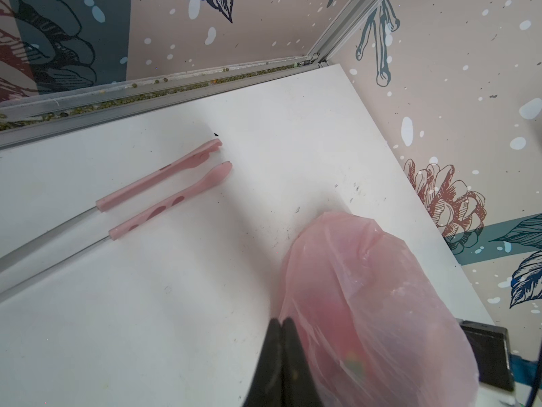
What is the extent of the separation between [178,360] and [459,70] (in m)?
0.635

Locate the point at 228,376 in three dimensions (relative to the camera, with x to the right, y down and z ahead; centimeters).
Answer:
(-4.0, 15.1, 21.9)

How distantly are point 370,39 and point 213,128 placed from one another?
0.446 meters

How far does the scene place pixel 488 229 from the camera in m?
0.527

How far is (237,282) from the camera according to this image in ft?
0.822

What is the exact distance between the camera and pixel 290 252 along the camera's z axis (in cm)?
29.8

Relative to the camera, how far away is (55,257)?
0.180 metres

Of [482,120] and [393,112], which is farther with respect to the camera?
[393,112]

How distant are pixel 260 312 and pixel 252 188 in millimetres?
138

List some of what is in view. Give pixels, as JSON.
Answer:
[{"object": "bag", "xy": [360, 282]}]

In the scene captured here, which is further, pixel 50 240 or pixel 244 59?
pixel 244 59

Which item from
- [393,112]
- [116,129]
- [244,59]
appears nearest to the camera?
[116,129]

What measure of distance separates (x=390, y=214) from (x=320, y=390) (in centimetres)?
35.8

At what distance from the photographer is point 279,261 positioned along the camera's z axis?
288mm

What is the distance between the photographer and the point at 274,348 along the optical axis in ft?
0.250

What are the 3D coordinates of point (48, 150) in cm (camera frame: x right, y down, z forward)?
(-18.5, -4.2, 19.7)

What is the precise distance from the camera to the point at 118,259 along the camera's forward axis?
201mm

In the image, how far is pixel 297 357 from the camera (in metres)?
0.073
